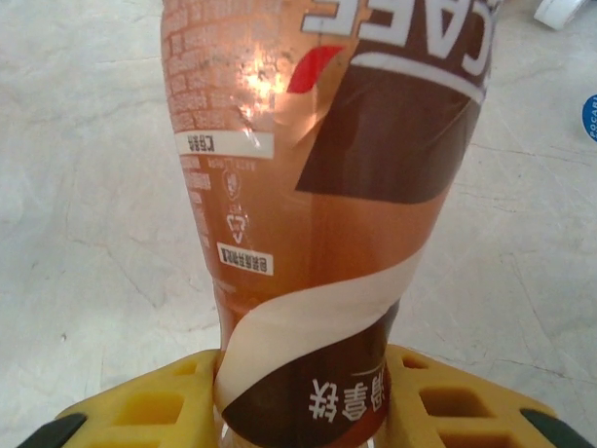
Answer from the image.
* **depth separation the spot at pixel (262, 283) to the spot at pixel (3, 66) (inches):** 11.5
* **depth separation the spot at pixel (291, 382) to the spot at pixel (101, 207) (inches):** 7.8
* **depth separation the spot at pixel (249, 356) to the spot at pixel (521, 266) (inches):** 4.9
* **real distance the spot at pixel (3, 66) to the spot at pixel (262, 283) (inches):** 16.8
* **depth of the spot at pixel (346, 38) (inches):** 1.9
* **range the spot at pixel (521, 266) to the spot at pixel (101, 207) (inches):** 10.2
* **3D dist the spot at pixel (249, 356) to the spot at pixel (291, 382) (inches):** 0.3
